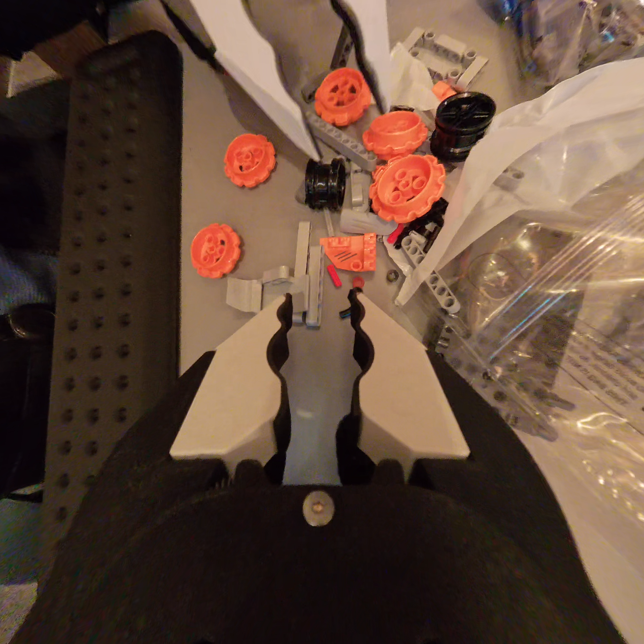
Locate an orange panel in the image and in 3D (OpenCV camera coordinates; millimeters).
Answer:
(352, 254), at (20, -46, 182)

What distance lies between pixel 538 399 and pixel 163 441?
158 millimetres

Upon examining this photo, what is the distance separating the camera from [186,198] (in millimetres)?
218

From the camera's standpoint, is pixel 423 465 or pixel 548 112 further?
pixel 548 112

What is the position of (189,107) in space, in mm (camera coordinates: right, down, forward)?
(-112, -181, 228)

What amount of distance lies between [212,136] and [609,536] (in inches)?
14.19

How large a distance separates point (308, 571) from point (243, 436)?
31 millimetres

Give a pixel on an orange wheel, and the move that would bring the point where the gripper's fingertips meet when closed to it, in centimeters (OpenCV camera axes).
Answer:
(343,96), offset (1.4, -14.2, 3.6)

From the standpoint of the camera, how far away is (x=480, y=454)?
6.2cm

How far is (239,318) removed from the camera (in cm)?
19.6

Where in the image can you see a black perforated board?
(115,244)

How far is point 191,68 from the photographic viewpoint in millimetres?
232

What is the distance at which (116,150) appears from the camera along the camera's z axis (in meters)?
0.212

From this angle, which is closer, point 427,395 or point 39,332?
point 427,395

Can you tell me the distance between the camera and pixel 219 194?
21.2 centimetres

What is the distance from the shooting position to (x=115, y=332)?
0.630 feet

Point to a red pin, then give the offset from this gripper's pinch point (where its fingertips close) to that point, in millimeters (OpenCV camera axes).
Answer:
(334,275), offset (8, -16, 28)

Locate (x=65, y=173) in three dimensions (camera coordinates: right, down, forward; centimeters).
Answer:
(-20.9, -12.1, 22.0)

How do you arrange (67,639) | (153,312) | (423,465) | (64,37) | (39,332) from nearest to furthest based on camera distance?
(67,639), (423,465), (153,312), (39,332), (64,37)

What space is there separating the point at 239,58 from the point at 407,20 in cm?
15.8

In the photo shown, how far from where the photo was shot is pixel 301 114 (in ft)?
0.449
